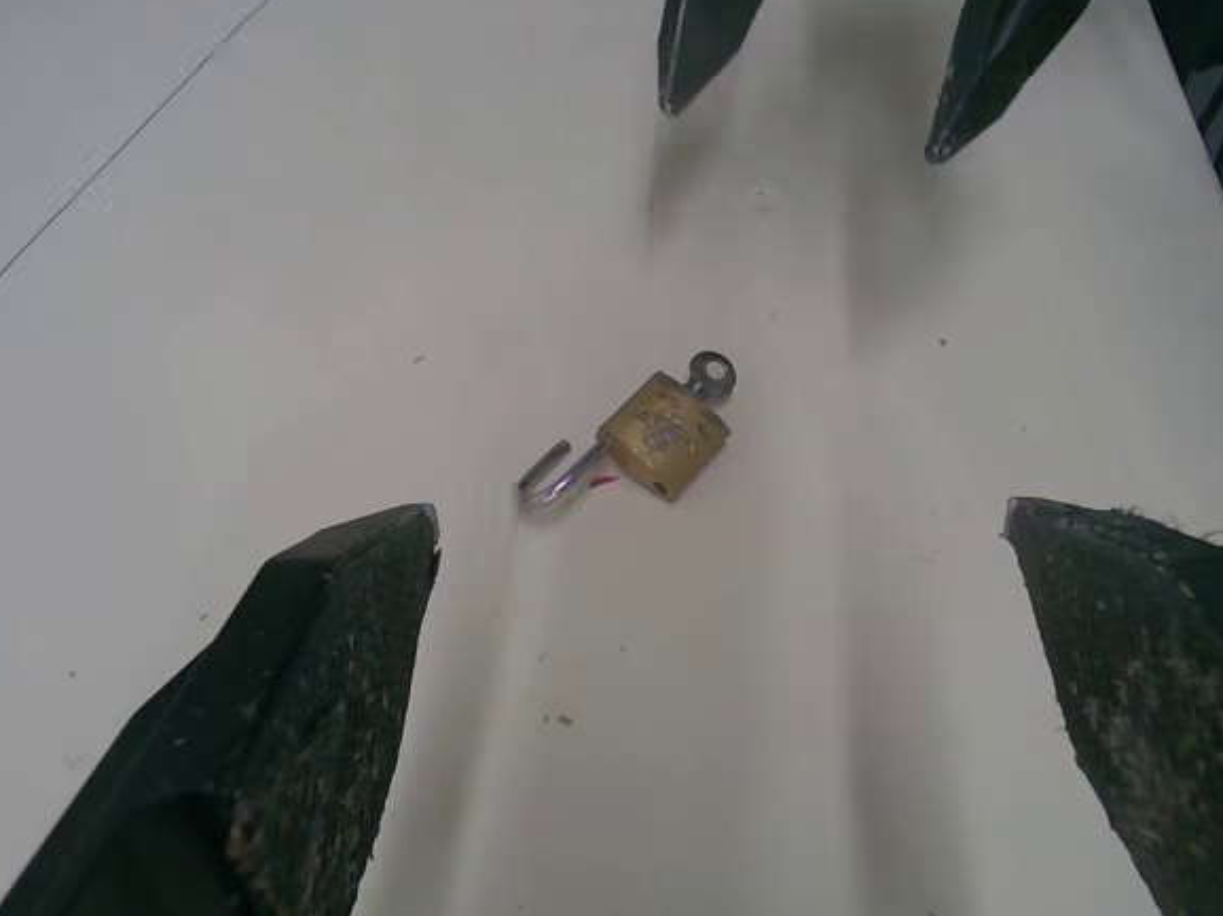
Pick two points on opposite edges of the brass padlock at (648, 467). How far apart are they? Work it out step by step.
True span ≈ 2.4 cm
Opposite edges: (612, 415), (672, 500)
Span in the image = √((672 − 612)² + (500 − 415)²) = 104 px
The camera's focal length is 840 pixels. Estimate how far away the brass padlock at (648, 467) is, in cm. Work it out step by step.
Distance from the camera = focal length × true span / span in the image = 840 × 2.4 / 104 = 19.4 cm
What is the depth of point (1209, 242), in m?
0.222
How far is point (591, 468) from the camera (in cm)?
19.7
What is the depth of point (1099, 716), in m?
0.082
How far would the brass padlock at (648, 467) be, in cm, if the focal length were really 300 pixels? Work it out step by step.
Distance from the camera = focal length × true span / span in the image = 300 × 2.4 / 104 = 6.9 cm
